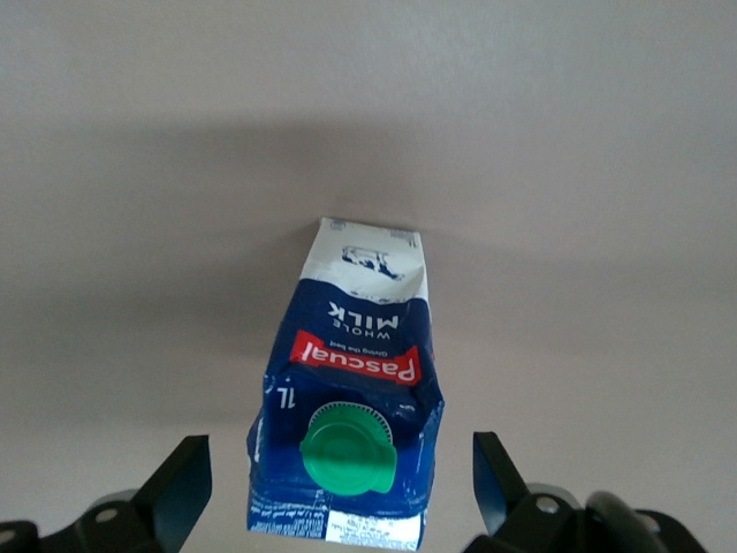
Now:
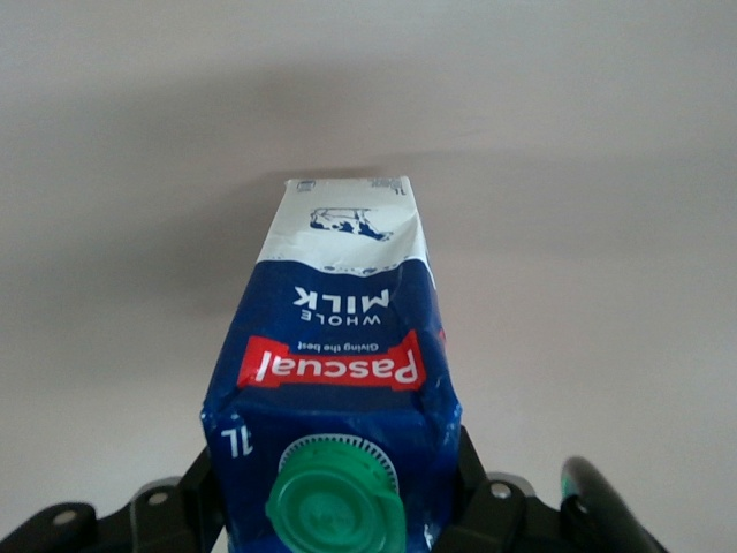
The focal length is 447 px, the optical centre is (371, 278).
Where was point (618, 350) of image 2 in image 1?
[562, 459]
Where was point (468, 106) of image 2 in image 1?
[423, 206]
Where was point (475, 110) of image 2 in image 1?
[429, 210]
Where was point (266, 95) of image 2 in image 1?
[228, 171]
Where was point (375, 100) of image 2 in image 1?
[334, 189]
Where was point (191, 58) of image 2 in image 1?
[159, 128]
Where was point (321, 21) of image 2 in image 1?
[289, 112]
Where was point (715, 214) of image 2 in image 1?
[659, 336]
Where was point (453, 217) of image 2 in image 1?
hidden
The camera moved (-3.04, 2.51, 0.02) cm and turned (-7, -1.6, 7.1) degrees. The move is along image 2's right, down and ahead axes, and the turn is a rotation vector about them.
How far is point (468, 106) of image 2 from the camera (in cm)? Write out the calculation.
Same point in image 1: (423, 206)
Lens distortion: small
Without the rotation = (423, 206) rotated by (7, 1.6, -7.1) degrees = (424, 141)
Shift in x = 424 - 468 = -44 px
Pixels from centre = 424 - 371 = 53 px
Depth = (focal length * move right - pixels from centre * move ahead) / shift = (447 * (-3.04) - 53 * 0.02) / (-44) = (-1358.88 - 1.06) / (-44) = -1359.94 / (-44) = 30.9 cm
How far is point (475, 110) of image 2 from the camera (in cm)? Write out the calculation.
Same point in image 1: (429, 210)
Lens distortion: small
Without the rotation = (429, 210) rotated by (7, 1.6, -7.1) degrees = (431, 145)
Shift in x = 431 - 475 = -44 px
Pixels from centre = 431 - 371 = 60 px
Depth = (focal length * move right - pixels from centre * move ahead) / shift = (447 * (-3.04) - 60 * 0.02) / (-44) = (-1358.88 - 1.2) / (-44) = -1360.08 / (-44) = 30.9 cm
